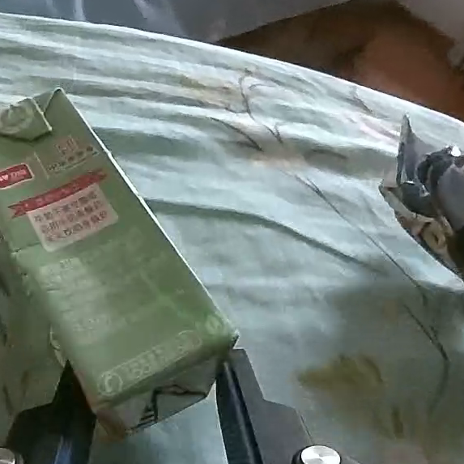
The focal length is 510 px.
(1) The green milk carton located at x=143, y=336 gets reached by a sideways scan starting at the image centre if the scan goes which way, right or left?
A. right B. left
Solution: B
(2) For the quickest grab of the green milk carton located at x=143, y=336, should the gripper parked at the right or left edge of the picture be used?
A. right B. left
Solution: B
